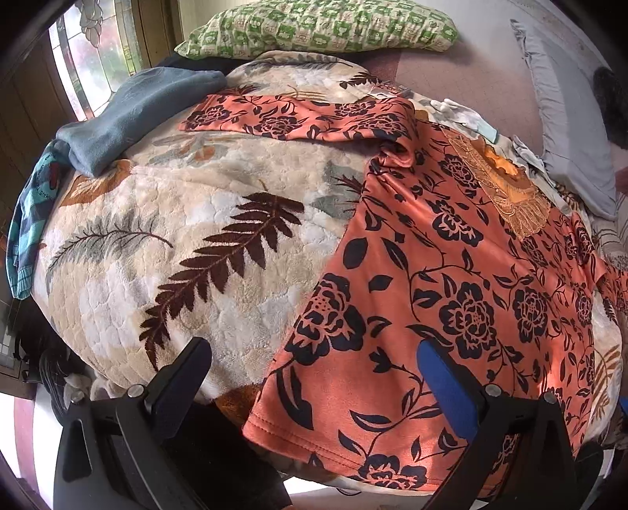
Question: Please verify whether the lens is less than 10 cm from the leaf-patterned blanket near <188, 243>.
Answer: no

Question: Checking: how far is the folded blue-grey cloth near <133, 114> from my camera right now?
Answer: 25.2 cm

Question: Which object, point <270, 241> or point <312, 89>, has more distance to the camera?
Answer: point <312, 89>

Question: closer to camera: point <186, 274> or point <403, 395>?
Answer: point <403, 395>

Question: How far away from the viewer does point <385, 192> sit?
Answer: 24.6 cm

Question: What's the distance to point <219, 435> from the camera position?
Answer: 13.9 cm

Question: Are the camera and point <432, 398> separated by more than 8 cm?
Answer: yes

